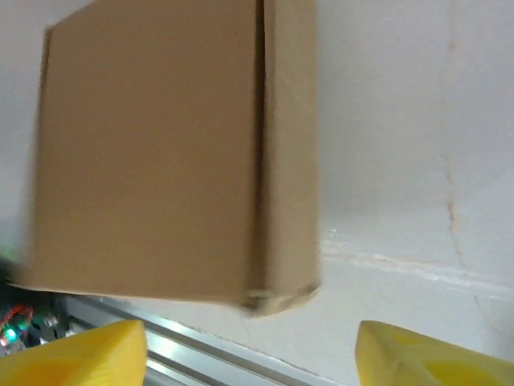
What direction, left or right, puts the gripper in line with the cardboard box at pixel (177, 181)? left
How far does the TCP still need to travel forward to reach the level of the cardboard box at pixel (177, 181)? In centimeters, please. 6.4
wrist camera: gripper needs up or down to point at the cardboard box at pixel (177, 181)? up
